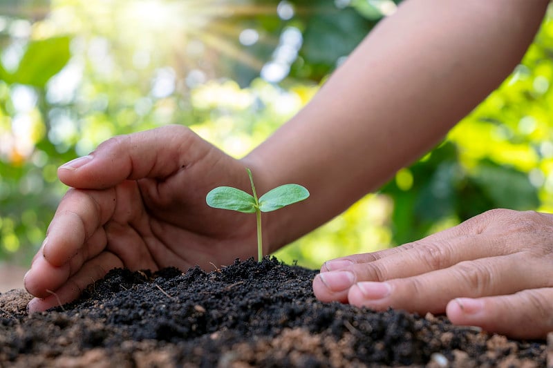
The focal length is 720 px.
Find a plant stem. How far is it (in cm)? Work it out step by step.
Position in the image: (257, 218)
Opposite edges: (250, 170), (260, 261)
Apparent size = √((260 − 250)² + (261 − 170)²) = 92 px
Real size ≈ 5.0 cm
Distance = focal length × real size / apparent size = 720 × 5.0 / 92 = 39.1 cm
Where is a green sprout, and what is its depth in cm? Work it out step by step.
Position in the image: (256, 204)
Opposite edges: (205, 201), (307, 195)
Apparent size = √((307 − 205)² + (201 − 195)²) = 102 px
Real size ≈ 5.3 cm
Distance = focal length × real size / apparent size = 720 × 5.3 / 102 = 37.4 cm
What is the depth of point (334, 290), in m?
0.336
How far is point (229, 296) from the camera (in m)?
0.340
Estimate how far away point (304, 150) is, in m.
0.505
